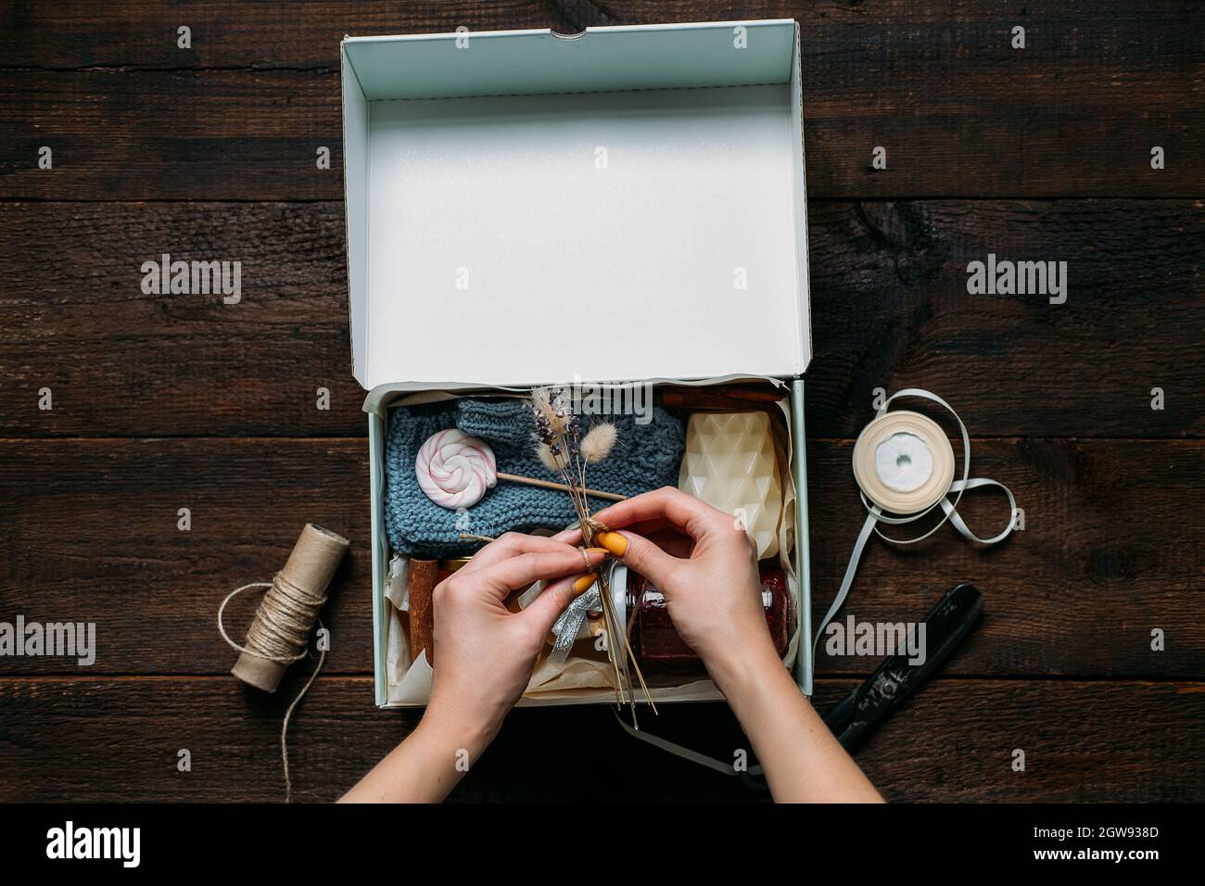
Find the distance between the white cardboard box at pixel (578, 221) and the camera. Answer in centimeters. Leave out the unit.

84.8

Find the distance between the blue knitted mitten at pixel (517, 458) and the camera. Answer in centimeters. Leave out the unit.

84.3

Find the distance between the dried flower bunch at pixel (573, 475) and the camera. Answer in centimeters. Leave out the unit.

82.7

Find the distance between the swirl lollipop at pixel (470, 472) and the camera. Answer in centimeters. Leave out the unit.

83.1

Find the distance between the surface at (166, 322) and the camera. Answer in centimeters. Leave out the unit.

94.0

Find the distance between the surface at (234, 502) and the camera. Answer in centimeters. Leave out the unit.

93.0

